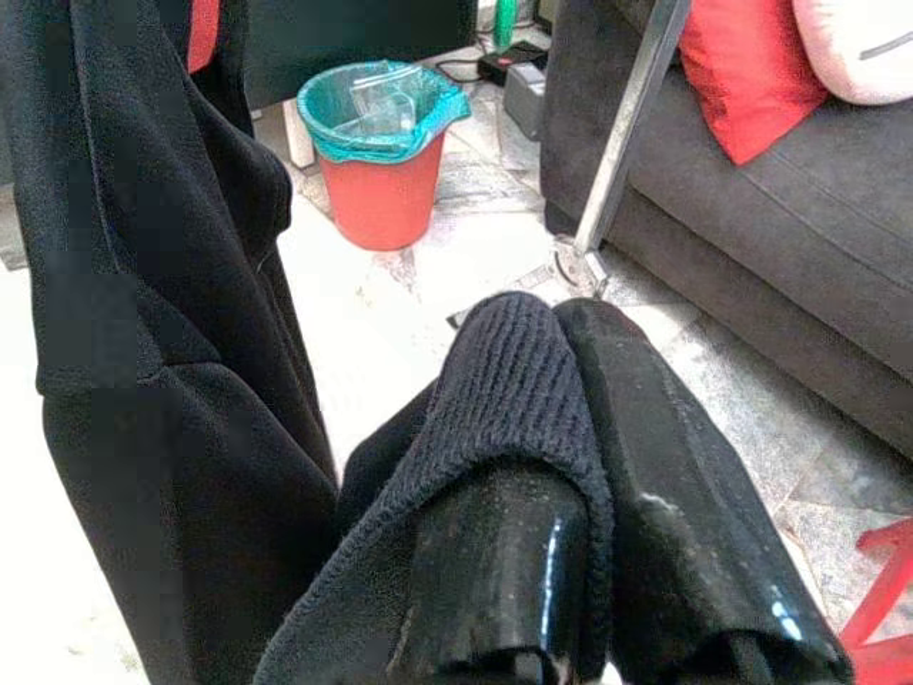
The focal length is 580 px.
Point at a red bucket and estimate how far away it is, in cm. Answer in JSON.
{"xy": [381, 203], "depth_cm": 96.0}
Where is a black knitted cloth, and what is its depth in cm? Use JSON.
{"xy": [508, 393], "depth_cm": 6.4}
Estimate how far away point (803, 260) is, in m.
0.722
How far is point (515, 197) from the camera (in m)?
1.177
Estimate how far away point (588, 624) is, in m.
0.058
